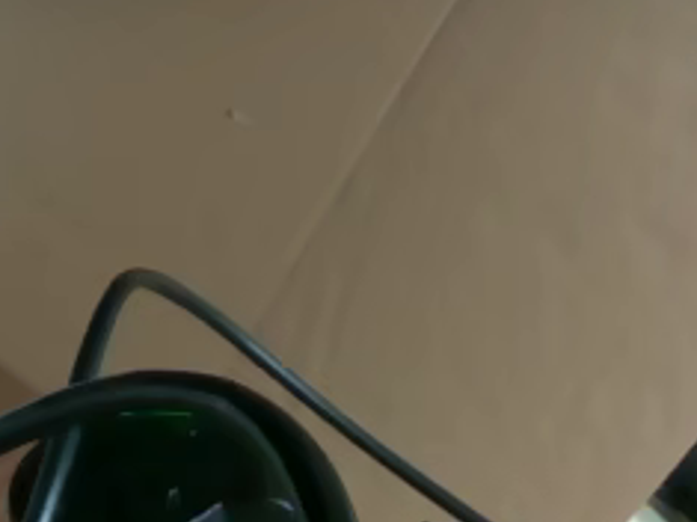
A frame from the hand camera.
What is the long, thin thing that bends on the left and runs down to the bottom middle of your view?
A dark cable
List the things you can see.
I can see a dark cable, a dark shiny rounded object, a plain tan surface with a diagonal line, and part of a dark and pale object at the lower right edge.
Estimate the real-world distance between the point located at (x=407, y=149) and the spot at (x=496, y=25). Tell me briefly.
Approximately 13.3 cm.
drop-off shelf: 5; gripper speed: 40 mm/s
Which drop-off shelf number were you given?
The drop-off shelf is number 5.
Find the distance between the spot at (x=351, y=182) and the spot at (x=250, y=140). Tell me briefly.
That's roughly 9.9 cm.
I'd like the distance from the camera to the spot at (x=351, y=182). Tell me briefly.
87.5 cm or so.
Where along the depth axis is the point located at (x=407, y=149), counting from the camera? Tell me briefly.
The point located at (x=407, y=149) sits about 85.7 cm away.
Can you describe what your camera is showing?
A dark cable loops in front of a plain tan surface with a faint diagonal line across it, with a dark, glossy rounded object at the bottom left.
